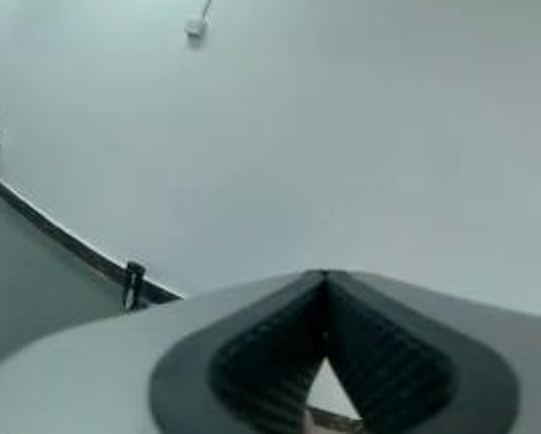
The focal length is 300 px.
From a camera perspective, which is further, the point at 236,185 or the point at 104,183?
the point at 104,183

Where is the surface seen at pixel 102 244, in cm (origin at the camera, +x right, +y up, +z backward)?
(-84.5, -16.8, -154.6)

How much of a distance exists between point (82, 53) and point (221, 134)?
1106 mm

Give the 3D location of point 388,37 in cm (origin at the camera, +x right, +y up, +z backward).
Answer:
(47.1, 71.9, -103.0)

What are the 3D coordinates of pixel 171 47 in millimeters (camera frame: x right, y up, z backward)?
(-521, 795, -1341)

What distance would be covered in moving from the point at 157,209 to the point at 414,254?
1.11 meters

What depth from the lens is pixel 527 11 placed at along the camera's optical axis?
0.82 metres

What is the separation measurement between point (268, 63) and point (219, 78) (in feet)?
0.77

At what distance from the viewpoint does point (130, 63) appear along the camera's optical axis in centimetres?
142.3

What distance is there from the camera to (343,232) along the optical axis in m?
1.17

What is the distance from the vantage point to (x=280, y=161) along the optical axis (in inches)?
48.10

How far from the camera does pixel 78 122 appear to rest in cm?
155.7

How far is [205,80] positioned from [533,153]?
4.746 ft

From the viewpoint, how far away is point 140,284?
1.38 metres

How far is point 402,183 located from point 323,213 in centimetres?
32.6

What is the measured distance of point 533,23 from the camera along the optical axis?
2.692ft

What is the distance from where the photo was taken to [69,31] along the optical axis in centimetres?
157.0

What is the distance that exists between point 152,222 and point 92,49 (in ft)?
3.50

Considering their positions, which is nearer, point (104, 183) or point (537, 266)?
point (537, 266)

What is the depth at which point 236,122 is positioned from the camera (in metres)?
1.27
